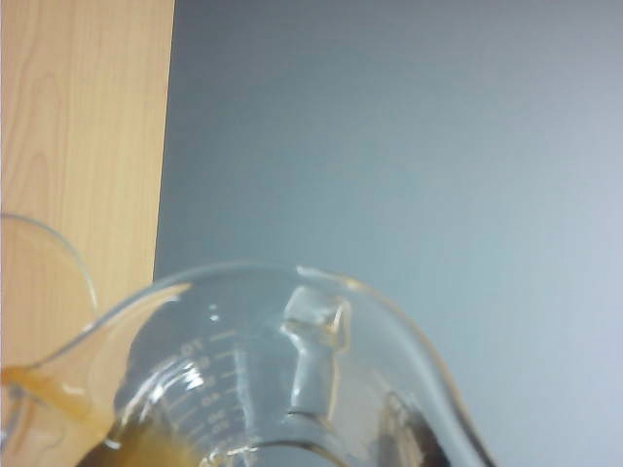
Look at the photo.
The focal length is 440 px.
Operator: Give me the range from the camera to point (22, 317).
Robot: Roughly 34.7 cm
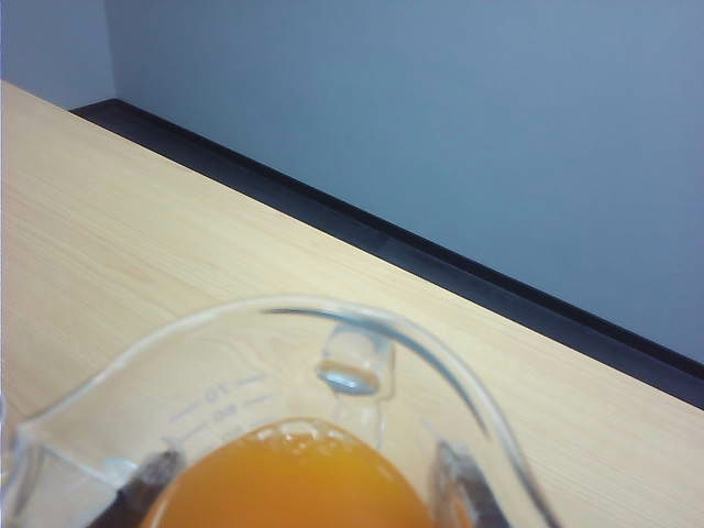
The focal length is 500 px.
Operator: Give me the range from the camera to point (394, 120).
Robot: Roughly 164.1 cm
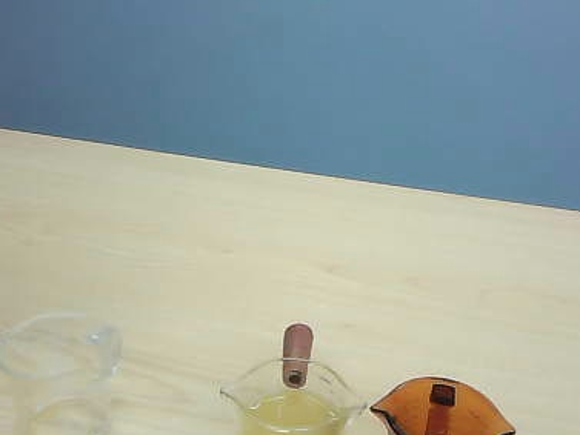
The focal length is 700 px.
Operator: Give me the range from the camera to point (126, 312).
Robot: Roughly 52.1 cm
